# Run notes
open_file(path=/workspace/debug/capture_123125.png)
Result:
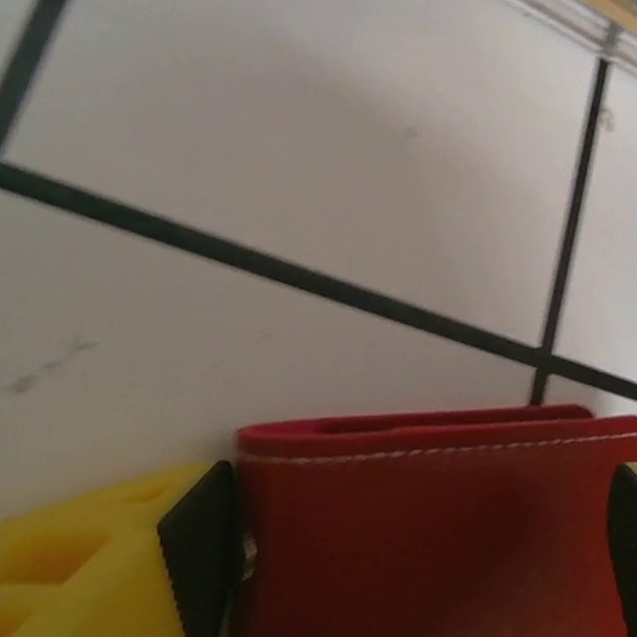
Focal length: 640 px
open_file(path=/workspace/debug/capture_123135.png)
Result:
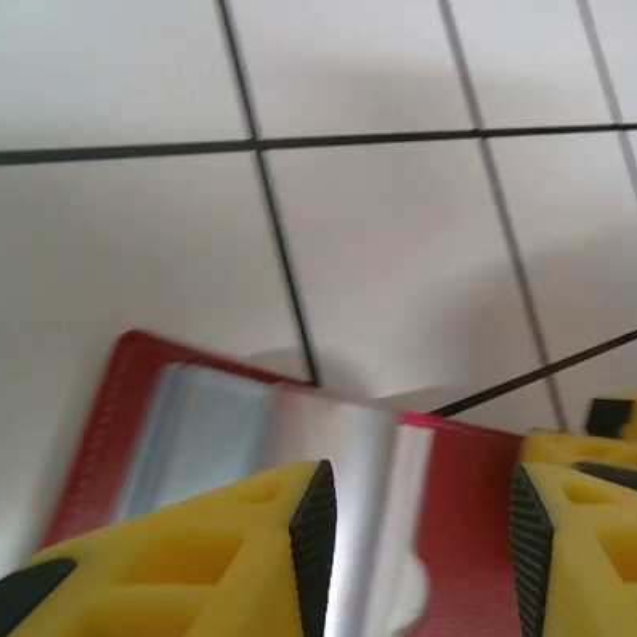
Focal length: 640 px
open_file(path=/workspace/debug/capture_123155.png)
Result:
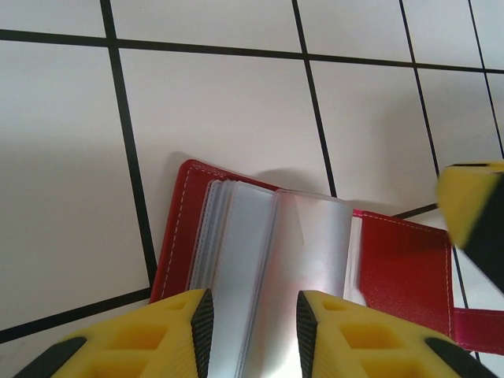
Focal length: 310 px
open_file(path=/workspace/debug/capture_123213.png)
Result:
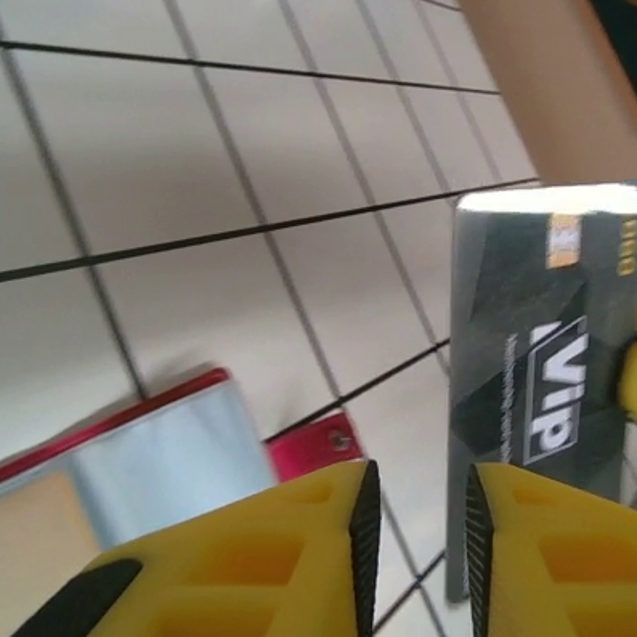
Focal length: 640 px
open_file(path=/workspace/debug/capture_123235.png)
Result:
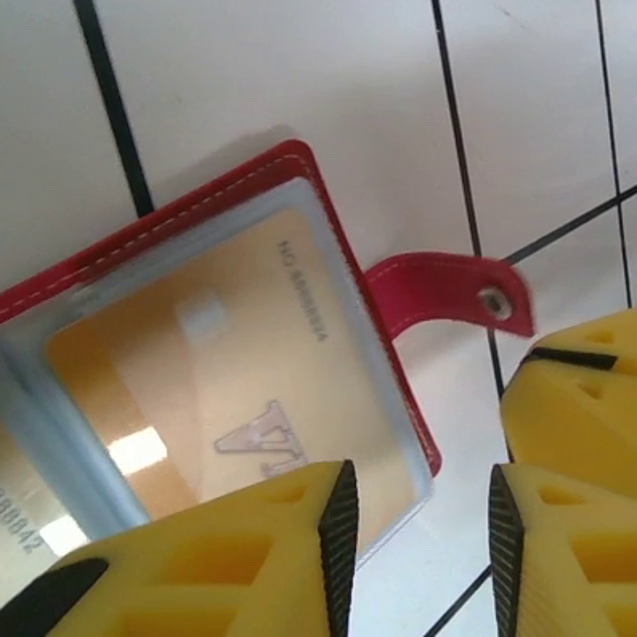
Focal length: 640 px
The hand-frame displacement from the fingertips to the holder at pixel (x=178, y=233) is 0.049 meters left, 0.021 meters up and 0.046 meters forward.
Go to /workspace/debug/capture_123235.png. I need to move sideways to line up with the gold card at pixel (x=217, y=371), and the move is 0.041 meters left.
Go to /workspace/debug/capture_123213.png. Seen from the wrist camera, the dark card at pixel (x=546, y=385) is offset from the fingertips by 0.026 meters right.
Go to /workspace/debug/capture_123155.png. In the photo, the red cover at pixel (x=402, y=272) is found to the right of the gripper.
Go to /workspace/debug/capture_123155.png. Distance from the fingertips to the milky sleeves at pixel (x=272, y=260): 0.032 meters.
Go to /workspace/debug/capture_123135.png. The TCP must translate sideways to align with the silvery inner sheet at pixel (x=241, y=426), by 0.050 meters left.
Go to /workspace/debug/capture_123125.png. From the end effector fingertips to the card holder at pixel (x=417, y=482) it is 0.002 meters.
